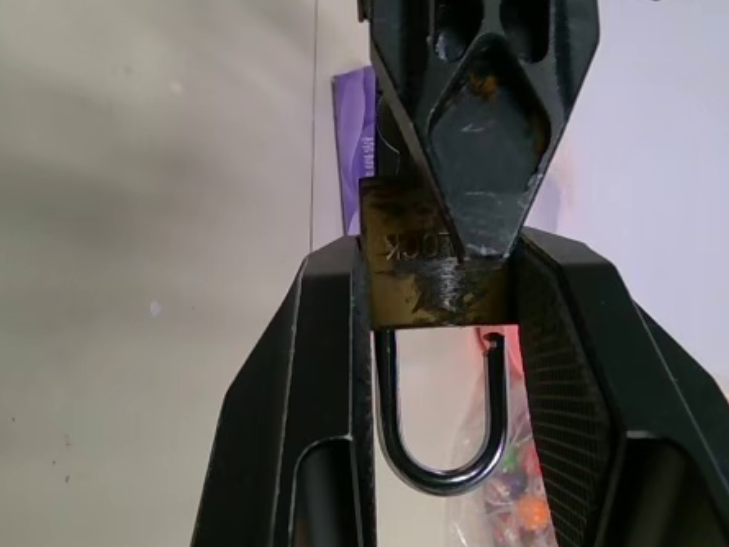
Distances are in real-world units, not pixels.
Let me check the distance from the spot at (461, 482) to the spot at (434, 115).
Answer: 2.5in
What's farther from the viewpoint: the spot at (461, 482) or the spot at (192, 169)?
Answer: The spot at (192, 169)
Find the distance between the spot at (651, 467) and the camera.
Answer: 2.5in
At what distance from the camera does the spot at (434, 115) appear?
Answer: 3.1in
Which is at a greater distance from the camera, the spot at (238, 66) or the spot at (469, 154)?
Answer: The spot at (238, 66)
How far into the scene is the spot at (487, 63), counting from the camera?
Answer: 3.2in
